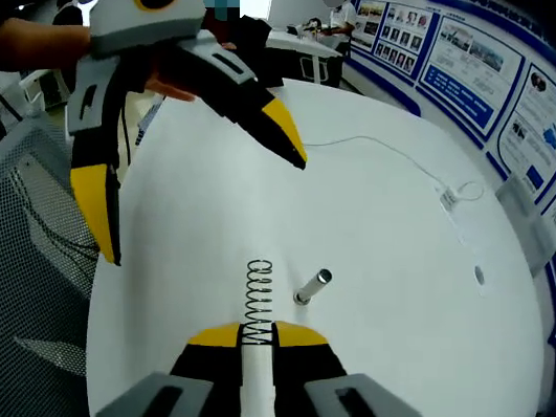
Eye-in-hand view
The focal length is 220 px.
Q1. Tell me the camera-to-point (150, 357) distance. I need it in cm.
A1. 13.3

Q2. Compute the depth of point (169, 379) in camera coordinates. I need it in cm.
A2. 4.6

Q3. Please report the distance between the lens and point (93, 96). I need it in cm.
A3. 7.5

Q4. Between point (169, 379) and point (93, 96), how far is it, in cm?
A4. 13.4

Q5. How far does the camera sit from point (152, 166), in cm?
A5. 27.5

